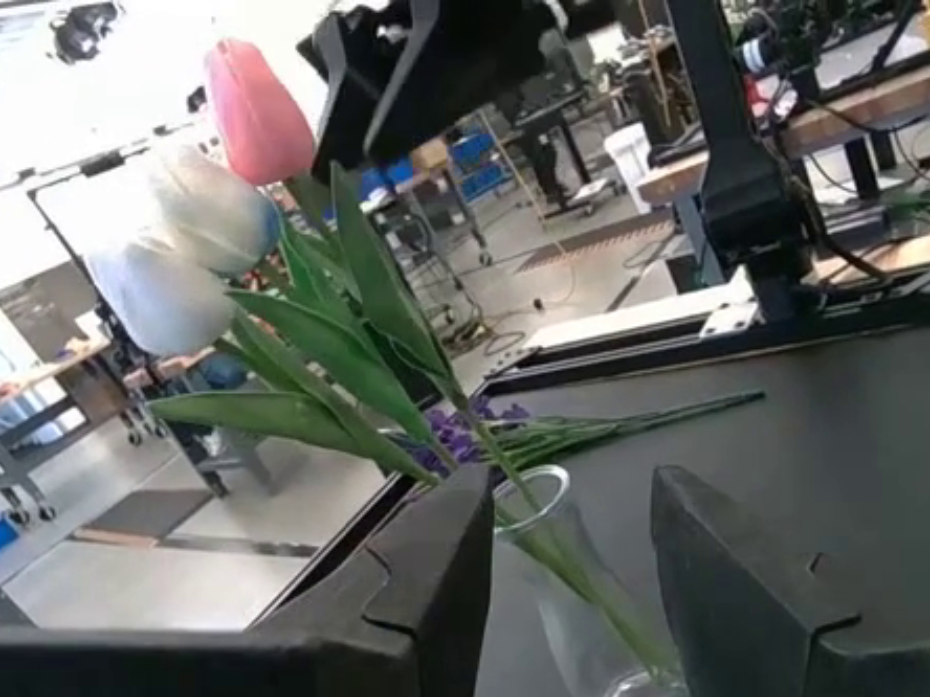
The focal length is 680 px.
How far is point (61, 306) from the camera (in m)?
5.037
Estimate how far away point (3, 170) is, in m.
4.553
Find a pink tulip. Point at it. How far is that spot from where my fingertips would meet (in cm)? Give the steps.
Where the fingertips would meet: pixel (580, 501), depth ≈ 11.0 cm
Pink tulip: pixel (258, 116), depth ≈ 21.5 cm
Forward = object depth - fingertip depth = 21.5 - 11.0 = 10.5 cm
Right of the fingertips ≈ -9.3 cm
Down from the fingertips ≈ -10.4 cm
Distance = √(forward² + right² + down²) = √(10.5² + (-9.3)² + (-10.4)²) = 17.5 cm
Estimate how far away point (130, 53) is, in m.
4.641
